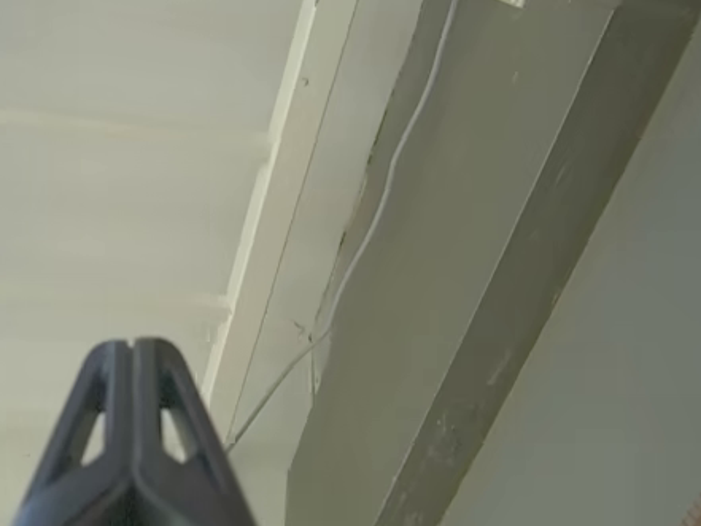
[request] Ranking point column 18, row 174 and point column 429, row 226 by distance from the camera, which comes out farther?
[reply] point column 18, row 174
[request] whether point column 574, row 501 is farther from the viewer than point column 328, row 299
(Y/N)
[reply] N
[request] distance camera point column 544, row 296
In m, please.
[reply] 0.745 m
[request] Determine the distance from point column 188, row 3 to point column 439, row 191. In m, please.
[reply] 0.422 m
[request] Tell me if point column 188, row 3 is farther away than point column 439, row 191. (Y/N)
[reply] Y
